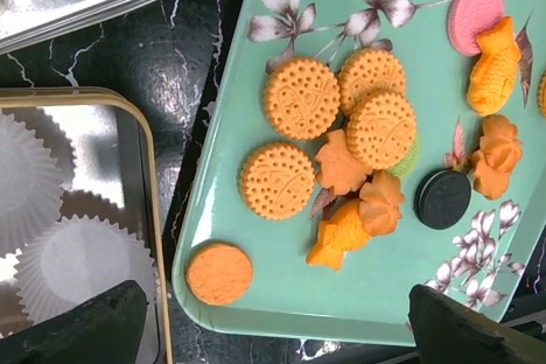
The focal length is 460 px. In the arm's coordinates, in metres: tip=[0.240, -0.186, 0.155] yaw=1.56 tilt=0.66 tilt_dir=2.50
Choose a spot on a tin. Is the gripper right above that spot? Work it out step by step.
Tin: pixel (159, 250)
Spot straight below the gripper: (188, 193)
Error right in the image ≈ -0.024 m
Error up in the image ≈ -0.015 m
Image right, in the arm's axes = (cos(yaw), sin(yaw)) = (cos(1.56), sin(1.56)) = (0.011, 1.000)
Image up, in the arm's axes = (-sin(yaw), cos(yaw)) = (-1.000, 0.011)
Move = error right × image right + error up × image up = -0.024 × (0.011, 1.000) + (-0.015) × (-1.000, 0.011) = (0.015, -0.024) m
Goal = tip + move = (0.240, -0.186) + (0.015, -0.024) = (0.255, -0.210) m
Length of the move = √(0.015² + (-0.024)²) = 0.028 m
Lined up (within 0.02 m)? 0.028 ≥ 0.02, so no
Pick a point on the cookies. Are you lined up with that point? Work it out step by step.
Cookies: pixel (301, 98)
Spot straight below the gripper: (188, 193)
Error right in the image ≈ 0.070 m
Error up in the image ≈ 0.051 m
Image right, in the arm's axes = (cos(yaw), sin(yaw)) = (cos(1.56), sin(1.56)) = (0.011, 1.000)
Image up, in the arm's axes = (-sin(yaw), cos(yaw)) = (-1.000, 0.011)
Move = error right × image right + error up × image up = 0.070 × (0.011, 1.000) + 0.051 × (-1.000, 0.011) = (-0.050, 0.071) m
Goal = tip + move = (0.240, -0.186) + (-0.050, 0.071) = (0.190, -0.115) m
Length of the move = √((-0.050)² + 0.071²) = 0.087 m
Lined up (within 0.02 m)? 0.087 ≥ 0.02, so no
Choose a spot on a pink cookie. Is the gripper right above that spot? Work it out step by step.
Pink cookie: pixel (475, 14)
Spot straight below the gripper: (188, 193)
Error right in the image ≈ 0.198 m
Error up in the image ≈ 0.103 m
Image right, in the arm's axes = (cos(yaw), sin(yaw)) = (cos(1.56), sin(1.56)) = (0.011, 1.000)
Image up, in the arm's axes = (-sin(yaw), cos(yaw)) = (-1.000, 0.011)
Move = error right × image right + error up × image up = 0.198 × (0.011, 1.000) + 0.103 × (-1.000, 0.011) = (-0.101, 0.199) m
Goal = tip + move = (0.240, -0.186) + (-0.101, 0.199) = (0.139, 0.013) m
Length of the move = √((-0.101)² + 0.199²) = 0.223 m
Lined up (within 0.02 m)? 0.223 ≥ 0.02, so no
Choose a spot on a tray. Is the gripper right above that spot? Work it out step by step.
Tray: pixel (389, 279)
Spot straight below the gripper: (188, 193)
Error right in the image ≈ 0.157 m
Error up in the image ≈ -0.089 m
Image right, in the arm's axes = (cos(yaw), sin(yaw)) = (cos(1.56), sin(1.56)) = (0.011, 1.000)
Image up, in the arm's axes = (-sin(yaw), cos(yaw)) = (-1.000, 0.011)
Move = error right × image right + error up × image up = 0.157 × (0.011, 1.000) + (-0.089) × (-1.000, 0.011) = (0.091, 0.156) m
Goal = tip + move = (0.240, -0.186) + (0.091, 0.156) = (0.331, -0.030) m
Length of the move = √(0.091² + 0.156²) = 0.181 m
Lined up (within 0.02 m)? 0.181 ≥ 0.02, so no
